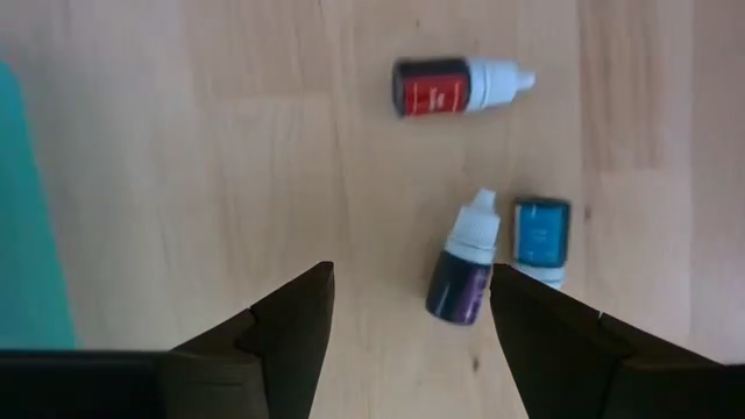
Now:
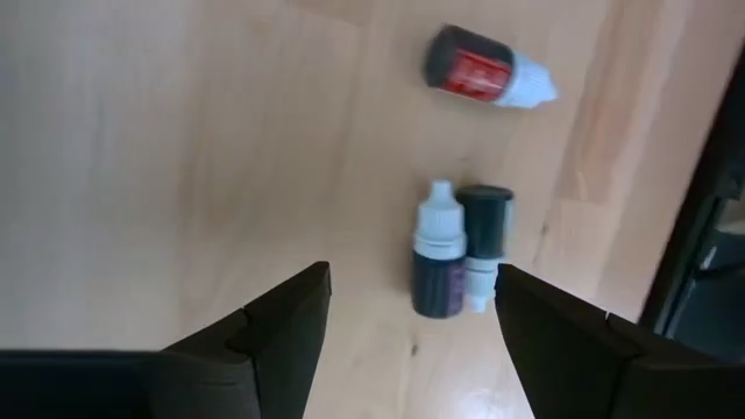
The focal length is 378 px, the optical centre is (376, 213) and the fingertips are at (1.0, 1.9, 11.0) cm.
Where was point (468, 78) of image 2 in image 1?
[427, 100]
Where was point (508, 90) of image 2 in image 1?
[470, 96]
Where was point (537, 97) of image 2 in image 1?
[511, 89]
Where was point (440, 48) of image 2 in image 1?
[395, 83]
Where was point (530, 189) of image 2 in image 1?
[554, 175]
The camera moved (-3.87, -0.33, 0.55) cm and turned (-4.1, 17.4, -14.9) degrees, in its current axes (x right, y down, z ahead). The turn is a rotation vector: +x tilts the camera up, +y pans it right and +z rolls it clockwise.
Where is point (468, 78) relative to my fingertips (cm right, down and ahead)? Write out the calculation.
In image 1: (427, 100)
Lens distortion: small
With the camera's turn undone = (427, 100) rotated by (4.1, -17.4, 14.9) degrees = (344, 73)
Parallax in x = 344 - 468 = -124 px
Pixels from centre = 344 - 376 = -32 px
Depth = (focal length × move right - pixels from centre × move ahead) / parallax = (378 × (-3.87) - (-32) × 0.55) / (-124) = (-1462.86 - (-17.6)) / (-124) = -1445.26 / (-124) = 11.7 cm
Right of the camera = (x - centre x) × depth / focal length = (468 - 376) × 11.7 / 378 = 2.8 cm
Down from the camera = (y - centre y) × depth / focal length = (78 - 213) × 11.7 / 378 = -4.2 cm
From the fingertips = (right, down, depth) - fingertips = (2.8, -4.2, 11.7) - (1.0, 1.9, 11.0) = (1.8, -6.1, 0.7) cm
Is that point where the fingertips would close? no
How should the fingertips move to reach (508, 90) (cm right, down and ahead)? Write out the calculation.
In image 1: (470, 96)
Lens distortion: small
With the camera's turn undone = (470, 96) rotated by (4.1, -17.4, 14.9) degrees = (385, 84)
Parallax in x = 385 - 508 = -123 px
Pixels from centre = 385 - 376 = 9 px
Depth = (focal length × move right - pixels from centre × move ahead) / parallax = (378 × (-3.87) - 9 × 0.55) / (-123) = (-1462.86 - 4.95) / (-123) = -1467.81 / (-123) = 11.9 cm
Right of the camera = (x - centre x) × depth / focal length = (508 - 376) × 11.9 / 378 = 4.2 cm
Down from the camera = (y - centre y) × depth / focal length = (90 - 213) × 11.9 / 378 = -3.9 cm
From the fingertips = (right, down, depth) - fingertips = (4.2, -3.9, 11.9) - (1.0, 1.9, 11.0) = (3.2, -5.8, 0.9) cm
Is that point where the fingertips would close? no
